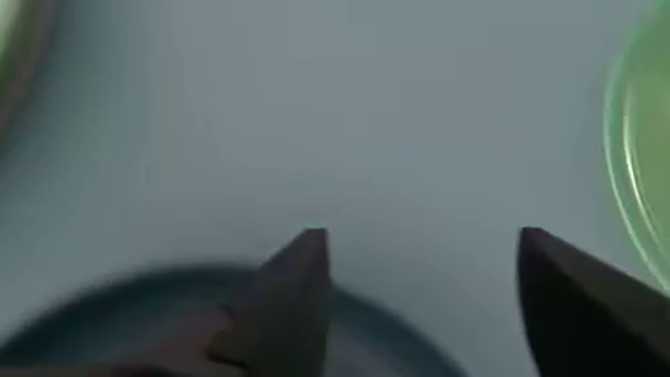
Report the point-to-point distance between the spot at (191, 110) and the spot at (487, 37). Give it in cm. Reply in plain English. That's roughly 11.6 centimetres.
the depth at the spot at (456, 192) in cm? Reply in plain English. 20.6 centimetres from the camera.
distance from camera to the spot at (196, 246) in cm? Reply in plain English. Somewhere near 20.3 centimetres.
Could you check if the spot at (487, 37) is closer to the camera than 50 centimetres? Yes
